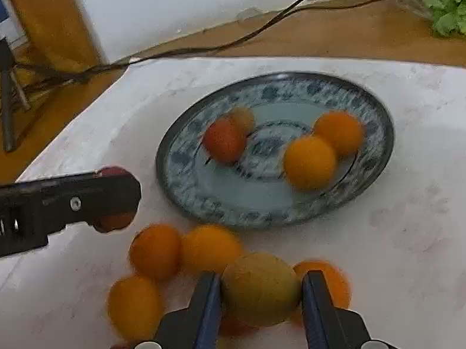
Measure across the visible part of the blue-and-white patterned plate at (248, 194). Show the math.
Physical size ≈ 17.2 cm
Edge pixels: (156, 167), (394, 133)
Size in the image = √((394 - 156)² + (167 - 133)²) = 240 px
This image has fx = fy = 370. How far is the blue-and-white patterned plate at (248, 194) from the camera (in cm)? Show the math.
Distance from the camera = focal length × physical size / size in the image = 370 × 17.2 / 240 = 26.5 cm
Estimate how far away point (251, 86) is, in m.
0.32
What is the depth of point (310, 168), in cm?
21.8
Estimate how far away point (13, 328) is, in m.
0.20
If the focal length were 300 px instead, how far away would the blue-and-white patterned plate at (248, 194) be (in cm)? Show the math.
Distance from the camera = focal length × physical size / size in the image = 300 × 17.2 / 240 = 21.5 cm
